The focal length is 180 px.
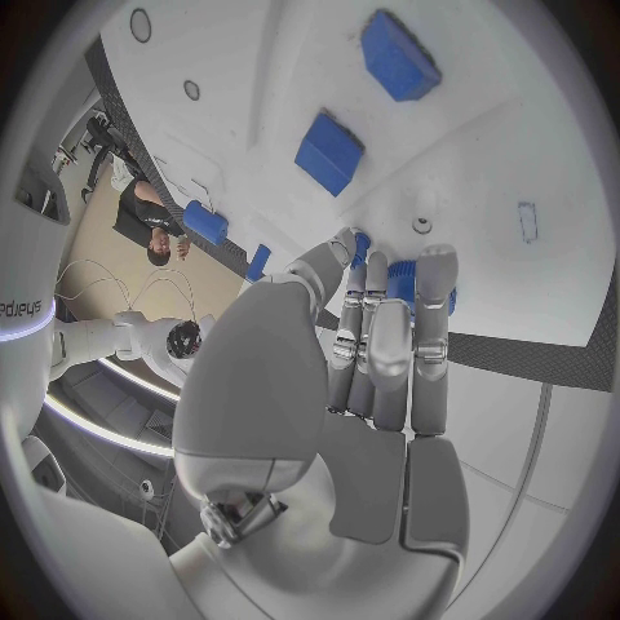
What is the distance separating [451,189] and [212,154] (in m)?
0.158

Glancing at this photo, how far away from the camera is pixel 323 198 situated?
3.85 inches

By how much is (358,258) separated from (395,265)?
34 millimetres

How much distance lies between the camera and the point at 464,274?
0.088 metres

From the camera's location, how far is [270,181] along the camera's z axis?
0.109 metres

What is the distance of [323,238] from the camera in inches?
5.66

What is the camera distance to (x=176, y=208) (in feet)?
0.932

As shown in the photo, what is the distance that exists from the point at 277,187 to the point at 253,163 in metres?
0.022

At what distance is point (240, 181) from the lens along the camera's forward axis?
12.3 centimetres

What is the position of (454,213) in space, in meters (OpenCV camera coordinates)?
(0.069, -0.038, 0.063)

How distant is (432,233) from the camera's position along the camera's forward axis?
0.266 ft

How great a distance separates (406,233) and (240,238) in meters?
0.224

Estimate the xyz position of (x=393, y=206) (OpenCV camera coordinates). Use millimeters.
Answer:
(44, -46, 83)

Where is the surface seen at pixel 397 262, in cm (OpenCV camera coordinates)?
(6.4, -3.0, 12.3)

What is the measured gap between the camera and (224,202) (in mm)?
166

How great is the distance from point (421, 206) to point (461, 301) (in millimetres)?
85

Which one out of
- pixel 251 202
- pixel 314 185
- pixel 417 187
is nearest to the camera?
pixel 417 187

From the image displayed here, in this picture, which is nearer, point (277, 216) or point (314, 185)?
point (314, 185)

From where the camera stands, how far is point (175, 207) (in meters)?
0.280

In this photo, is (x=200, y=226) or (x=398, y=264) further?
(x=200, y=226)

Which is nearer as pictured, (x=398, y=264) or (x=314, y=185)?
(x=314, y=185)

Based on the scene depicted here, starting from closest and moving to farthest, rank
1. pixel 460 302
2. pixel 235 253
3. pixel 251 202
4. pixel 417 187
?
pixel 417 187 → pixel 460 302 → pixel 251 202 → pixel 235 253

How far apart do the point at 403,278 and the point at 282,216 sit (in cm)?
10.7
